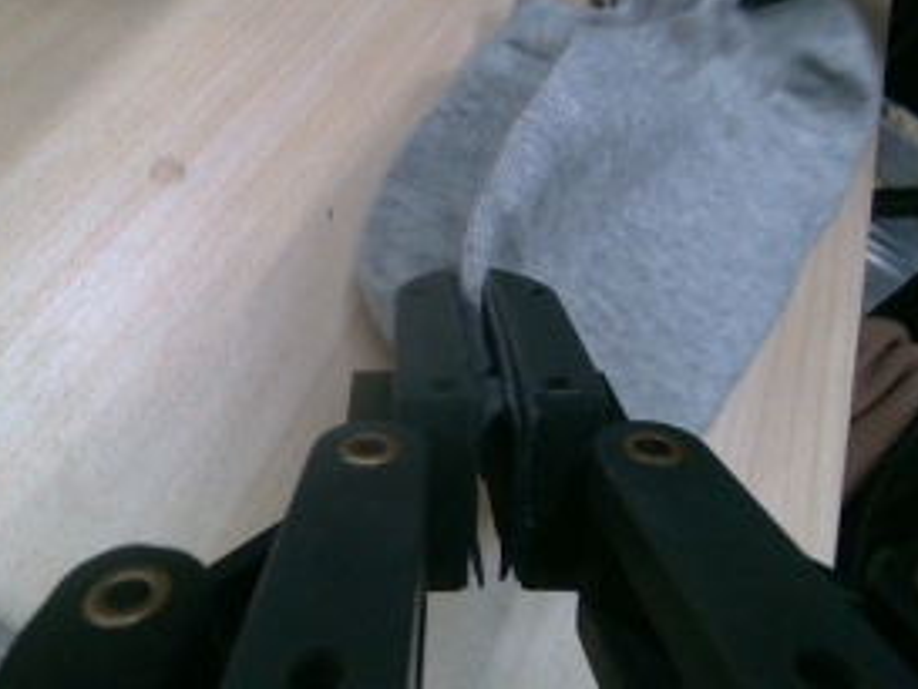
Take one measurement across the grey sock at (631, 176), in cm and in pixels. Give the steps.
True size: about 8.6 cm
Endpoints: (455, 77), (797, 270)
Size in pixels = sqrt((797 - 455)^2 + (270 - 77)^2) = 393 px
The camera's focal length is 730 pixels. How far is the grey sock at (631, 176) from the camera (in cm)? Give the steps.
Depth = focal length * true size / size in pixels = 730 * 8.6 / 393 = 16.0 cm
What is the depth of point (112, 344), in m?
0.116
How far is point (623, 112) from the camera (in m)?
0.155
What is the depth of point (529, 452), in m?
0.076
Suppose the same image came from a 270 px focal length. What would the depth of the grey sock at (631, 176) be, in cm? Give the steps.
Depth = focal length * true size / size in pixels = 270 * 8.6 / 393 = 5.9 cm
